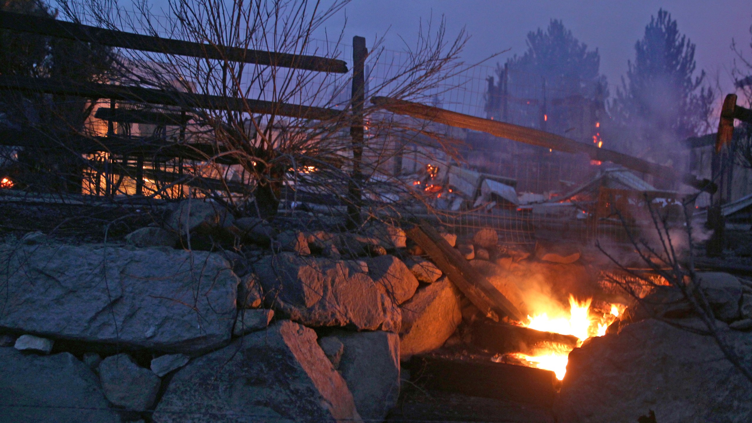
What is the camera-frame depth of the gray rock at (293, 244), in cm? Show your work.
Opposite edges: (277, 243), (308, 243)
True span parallel to the image plane: about 21.3 cm
Span in the image = 308 - 277 = 31 px
Focal length: about 480 px
Depth = focal length * true span / span in the image = 480 * 21.3 / 31 = 329.8 cm
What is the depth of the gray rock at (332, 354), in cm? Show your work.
Opposite edges: (319, 339), (338, 367)
True span parallel to the image plane: about 22.1 cm
Span in the image = sqrt((338 - 319)^2 + (367 - 339)^2) = 34 px
Depth = focal length * true span / span in the image = 480 * 22.1 / 34 = 312.0 cm
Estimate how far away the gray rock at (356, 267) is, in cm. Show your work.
Opposite edges: (345, 265), (368, 266)
True span parallel to the image plane: about 16.1 cm
Span in the image = sqrt((368 - 345)^2 + (266 - 265)^2) = 23 px
Depth = focal length * true span / span in the image = 480 * 16.1 / 23 = 336.0 cm
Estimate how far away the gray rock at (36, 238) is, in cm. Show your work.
Opposite edges: (21, 239), (47, 236)
True span parallel to the image plane: about 14.7 cm
Span in the image = sqrt((47 - 21)^2 + (239 - 236)^2) = 26 px
Depth = focal length * true span / span in the image = 480 * 14.7 / 26 = 271.4 cm
